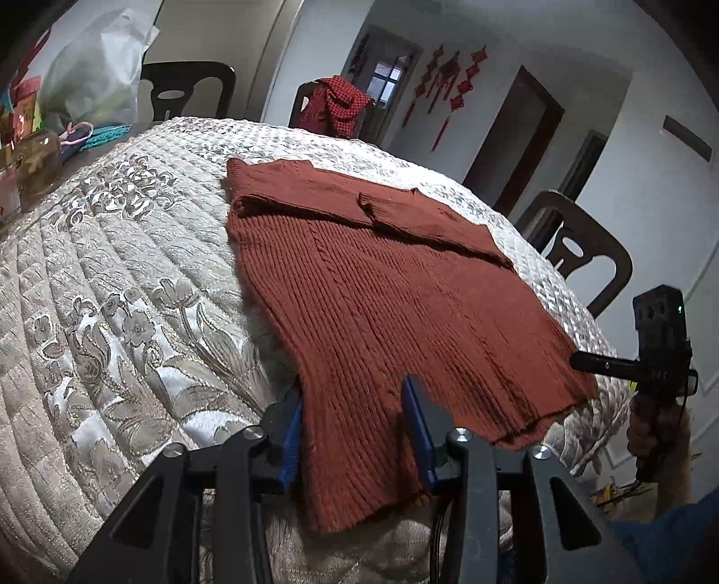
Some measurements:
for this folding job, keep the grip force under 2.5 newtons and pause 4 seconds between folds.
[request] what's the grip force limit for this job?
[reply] the grip force should stay under 2.5 newtons.
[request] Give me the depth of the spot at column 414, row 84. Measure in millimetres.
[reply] 2656 mm
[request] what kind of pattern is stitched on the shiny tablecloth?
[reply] it has a quilted pattern with flowers and leaves.
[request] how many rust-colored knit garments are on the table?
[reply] just one
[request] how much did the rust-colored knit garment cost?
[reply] i can't tell its price from a photo.
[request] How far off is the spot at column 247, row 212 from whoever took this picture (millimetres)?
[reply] 205 mm
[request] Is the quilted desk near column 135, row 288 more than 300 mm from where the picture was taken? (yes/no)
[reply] no
